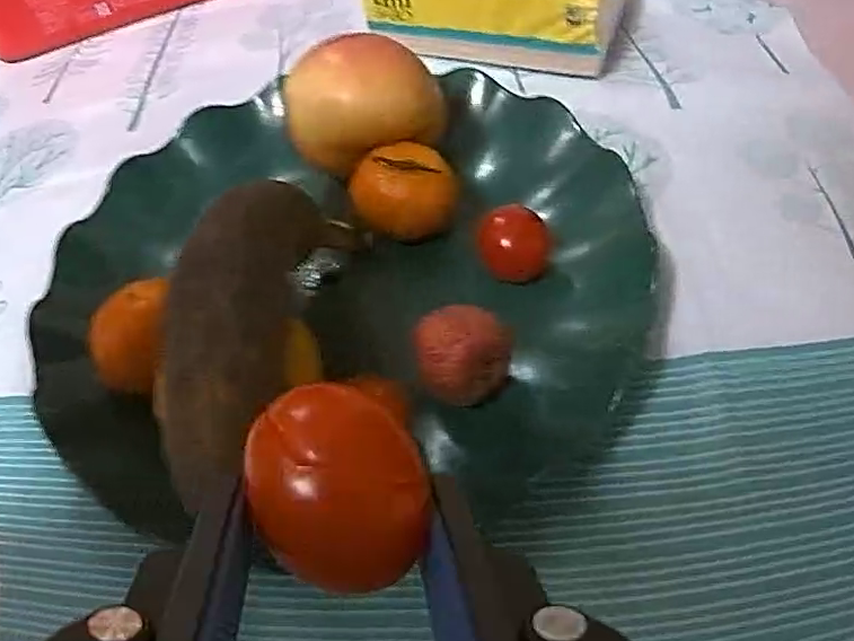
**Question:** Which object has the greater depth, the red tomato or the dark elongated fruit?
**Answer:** That's the dark elongated fruit.

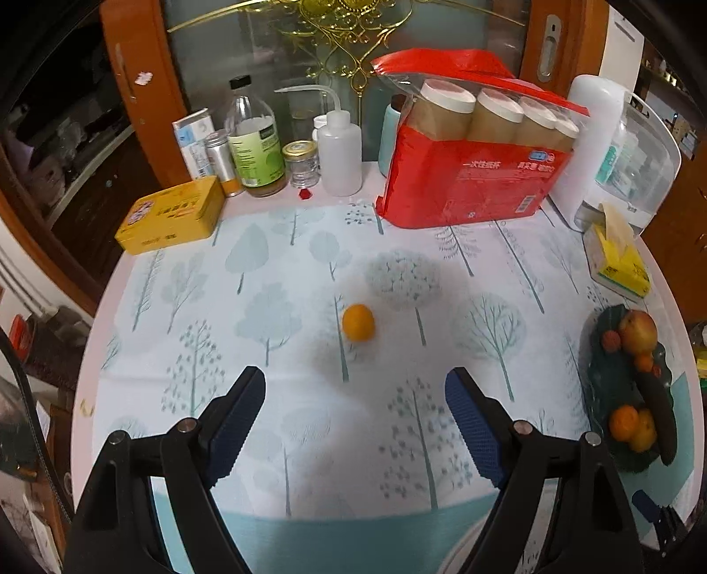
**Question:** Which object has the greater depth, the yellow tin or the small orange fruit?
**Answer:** That's the yellow tin.

